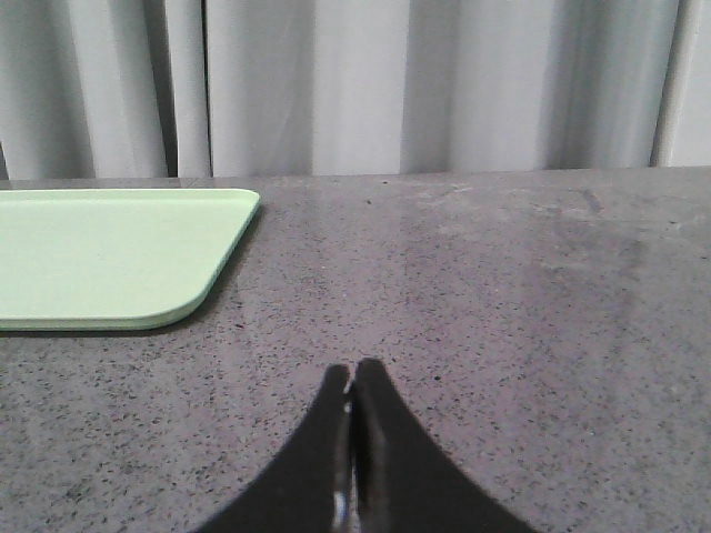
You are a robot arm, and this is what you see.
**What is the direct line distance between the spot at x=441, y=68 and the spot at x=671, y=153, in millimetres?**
The distance is about 289mm.

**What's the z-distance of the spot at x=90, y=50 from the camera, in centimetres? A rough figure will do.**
About 61cm.

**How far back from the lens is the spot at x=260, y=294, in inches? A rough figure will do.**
Roughly 14in.

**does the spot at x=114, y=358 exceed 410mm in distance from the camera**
No

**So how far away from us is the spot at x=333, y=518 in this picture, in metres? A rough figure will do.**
It's about 0.06m away.

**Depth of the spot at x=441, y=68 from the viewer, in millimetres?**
Roughly 617mm.

